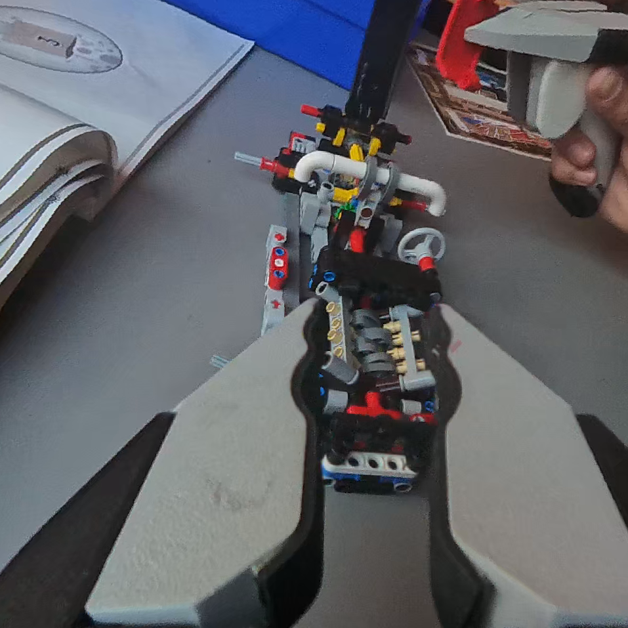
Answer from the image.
Along the optical axis, the point at (72, 47) is offset behind the partly built brick car chassis at (367, 273) by 6 inches.
Looking at the grey table at (36, 409) and the tall black beam at (394, 21), what sits nearer the lens is the grey table.
For the point at (272, 372) versus the point at (23, 390), closer to the camera is the point at (272, 372).
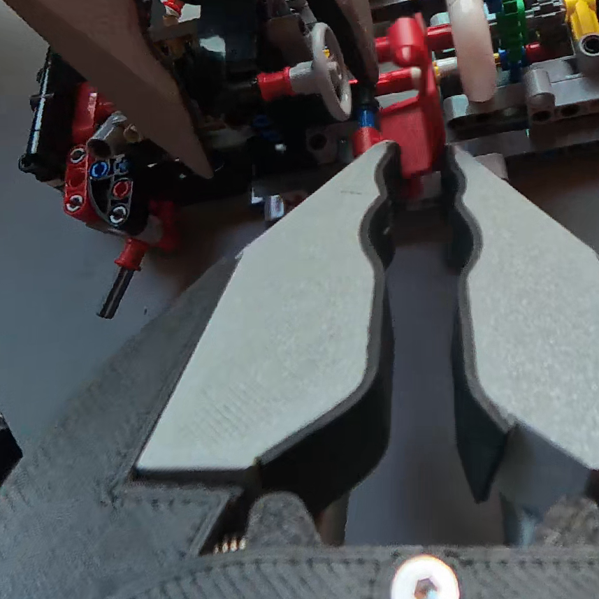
Along the optical axis, the point at (154, 256) is offset behind the point at (181, 330) by 4 inches.
Looking at the red seat at (412, 117) and the point at (237, 160), what sits nearer the lens is the red seat at (412, 117).
For the steering wheel at (329, 73) versus the point at (133, 356), closer to the camera is the point at (133, 356).
